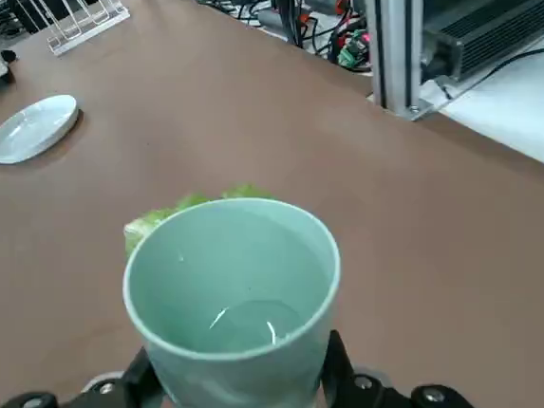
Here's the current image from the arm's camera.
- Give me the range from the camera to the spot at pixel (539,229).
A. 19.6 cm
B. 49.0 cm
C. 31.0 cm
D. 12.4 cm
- C
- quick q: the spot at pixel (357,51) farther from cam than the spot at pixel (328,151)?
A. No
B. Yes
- B
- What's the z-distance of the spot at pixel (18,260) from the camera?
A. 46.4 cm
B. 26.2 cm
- A
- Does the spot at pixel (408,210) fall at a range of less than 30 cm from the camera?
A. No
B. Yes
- A
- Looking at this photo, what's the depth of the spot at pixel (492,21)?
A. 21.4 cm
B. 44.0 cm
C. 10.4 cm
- B
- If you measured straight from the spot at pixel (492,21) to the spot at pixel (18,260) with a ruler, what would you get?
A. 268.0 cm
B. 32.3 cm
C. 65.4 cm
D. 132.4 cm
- C
